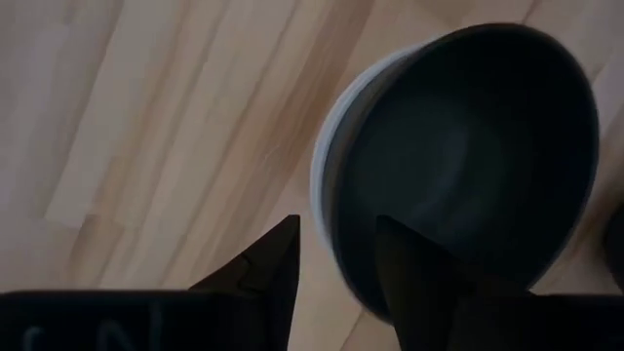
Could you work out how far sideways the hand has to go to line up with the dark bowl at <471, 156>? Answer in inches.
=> 3.7 in right
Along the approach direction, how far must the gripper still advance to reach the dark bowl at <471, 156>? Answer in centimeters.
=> 10.6 cm
